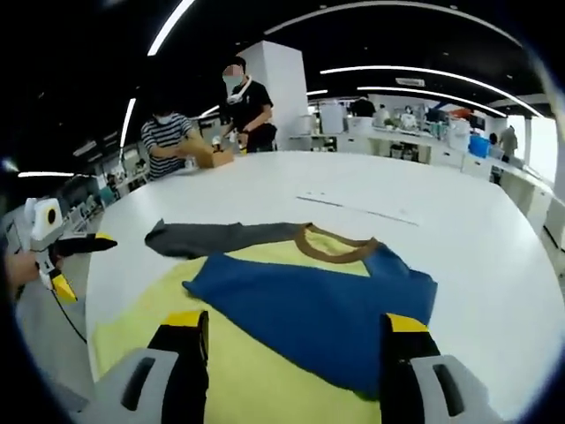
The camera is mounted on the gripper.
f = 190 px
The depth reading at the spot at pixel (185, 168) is 137.9 centimeters.
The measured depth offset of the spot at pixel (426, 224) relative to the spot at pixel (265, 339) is 13.3 centimeters.
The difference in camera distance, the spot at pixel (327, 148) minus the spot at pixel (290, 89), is 57.0 centimeters.
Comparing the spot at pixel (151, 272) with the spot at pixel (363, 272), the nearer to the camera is the spot at pixel (363, 272).
